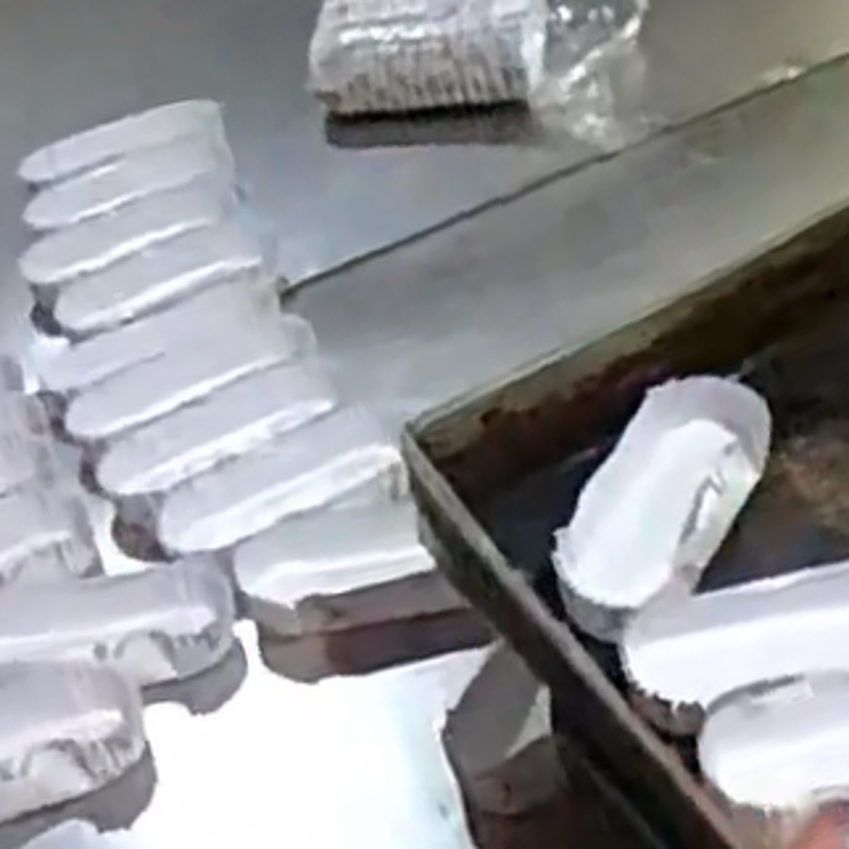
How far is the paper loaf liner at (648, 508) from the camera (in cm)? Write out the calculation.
Endpoints: (743, 383), (579, 629)
Actual size ≈ 12.8 cm
Size in the image = √((743 − 579)² + (629 − 383)²) = 296 px
Focal length ≈ 1570 px
Distance from the camera = focal length × actual size / size in the image = 1570 × 12.8 / 296 = 67.9 cm
